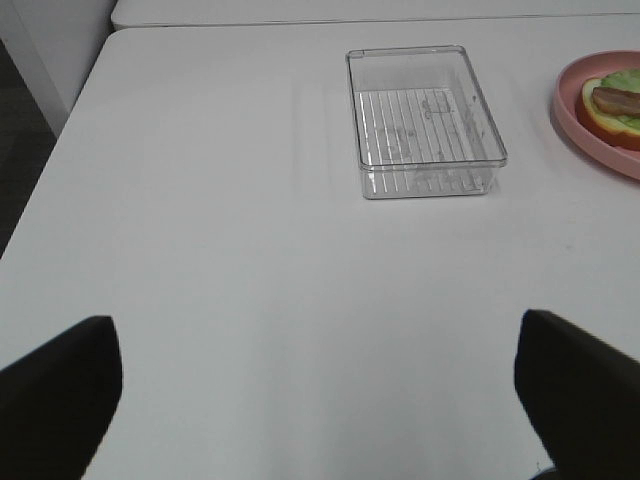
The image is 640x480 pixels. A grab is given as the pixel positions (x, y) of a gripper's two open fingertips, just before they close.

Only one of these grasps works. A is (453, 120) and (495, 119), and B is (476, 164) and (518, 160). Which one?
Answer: A

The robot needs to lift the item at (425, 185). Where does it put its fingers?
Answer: [[447, 106], [489, 102]]

